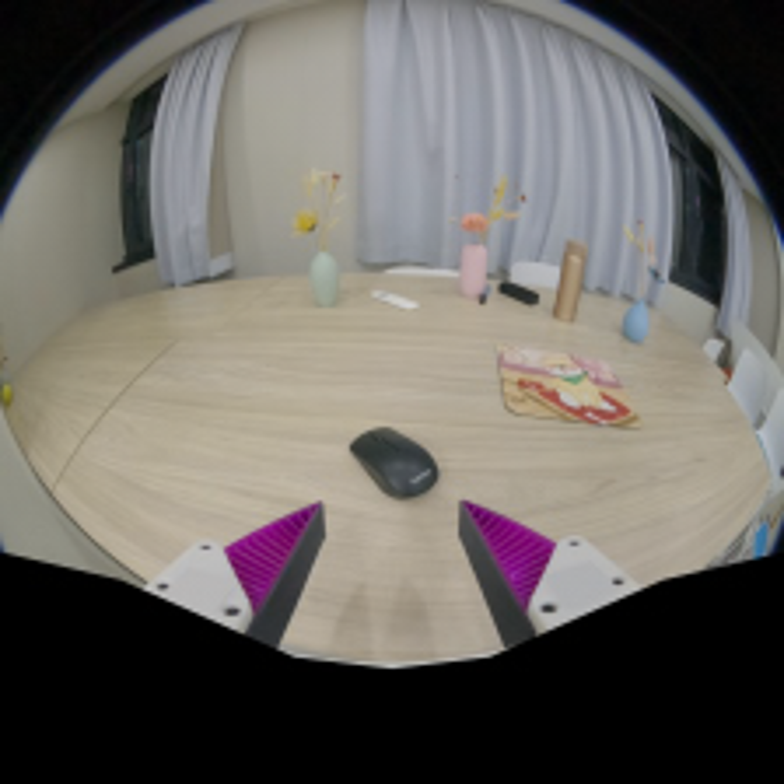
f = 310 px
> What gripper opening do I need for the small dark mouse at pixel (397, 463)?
0.055 meters
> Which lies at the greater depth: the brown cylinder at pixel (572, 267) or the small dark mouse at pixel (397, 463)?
the brown cylinder
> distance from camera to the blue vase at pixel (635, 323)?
0.596 meters
